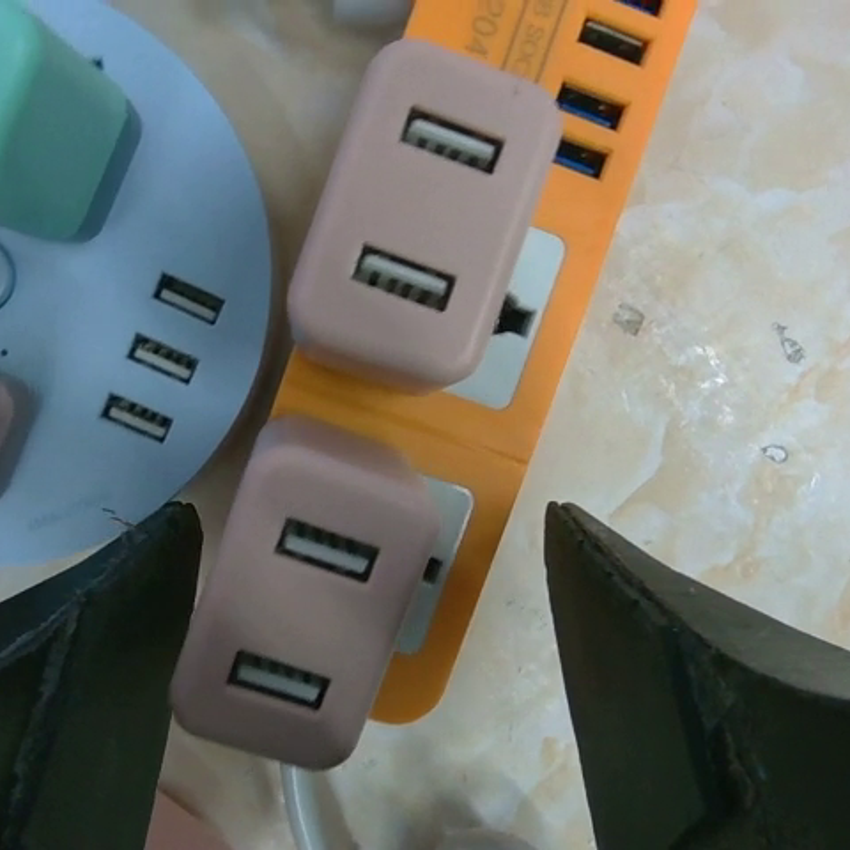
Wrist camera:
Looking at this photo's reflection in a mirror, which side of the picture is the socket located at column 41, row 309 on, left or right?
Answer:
Right
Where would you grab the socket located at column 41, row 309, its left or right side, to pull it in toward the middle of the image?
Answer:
Right
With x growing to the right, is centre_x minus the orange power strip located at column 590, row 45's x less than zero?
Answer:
Yes
